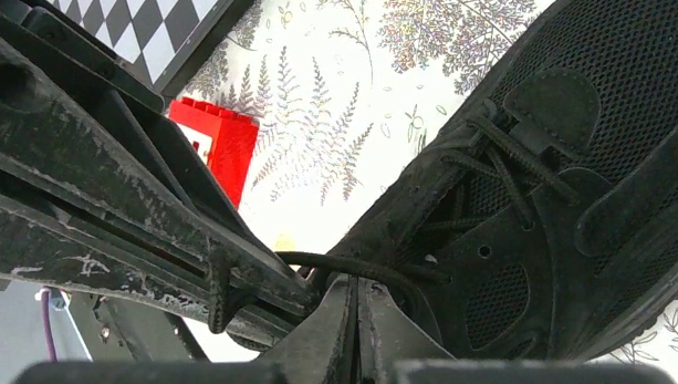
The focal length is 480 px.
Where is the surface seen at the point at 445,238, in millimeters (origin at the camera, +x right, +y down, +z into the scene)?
(35, 15, 154)

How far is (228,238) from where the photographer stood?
0.113 meters

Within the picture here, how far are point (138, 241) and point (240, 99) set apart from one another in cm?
26.3

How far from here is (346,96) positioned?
0.293 meters

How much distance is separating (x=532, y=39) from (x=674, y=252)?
0.278 ft

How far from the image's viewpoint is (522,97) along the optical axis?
0.152 metres

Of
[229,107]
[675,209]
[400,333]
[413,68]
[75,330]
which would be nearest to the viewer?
[400,333]

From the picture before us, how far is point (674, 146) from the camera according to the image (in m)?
0.136

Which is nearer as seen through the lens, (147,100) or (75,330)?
(147,100)

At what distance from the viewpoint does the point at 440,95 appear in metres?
0.253

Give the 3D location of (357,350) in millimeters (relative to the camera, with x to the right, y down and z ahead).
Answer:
(4, 30, 88)

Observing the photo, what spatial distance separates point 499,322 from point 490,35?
0.493 ft

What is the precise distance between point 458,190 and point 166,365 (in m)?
0.134

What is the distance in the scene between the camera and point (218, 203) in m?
0.142

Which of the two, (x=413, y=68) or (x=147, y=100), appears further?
(x=413, y=68)

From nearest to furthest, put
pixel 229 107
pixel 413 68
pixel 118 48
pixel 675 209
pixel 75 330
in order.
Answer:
1. pixel 675 209
2. pixel 413 68
3. pixel 229 107
4. pixel 118 48
5. pixel 75 330

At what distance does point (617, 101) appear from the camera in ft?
0.452

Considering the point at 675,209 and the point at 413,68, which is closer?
the point at 675,209

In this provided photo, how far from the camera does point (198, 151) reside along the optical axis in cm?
32.9

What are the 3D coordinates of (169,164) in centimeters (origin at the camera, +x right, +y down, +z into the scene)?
(-5.1, -0.8, 14.8)

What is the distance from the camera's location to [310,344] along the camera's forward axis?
0.278 ft

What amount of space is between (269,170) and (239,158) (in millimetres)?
24

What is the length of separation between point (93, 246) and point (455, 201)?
0.106 metres
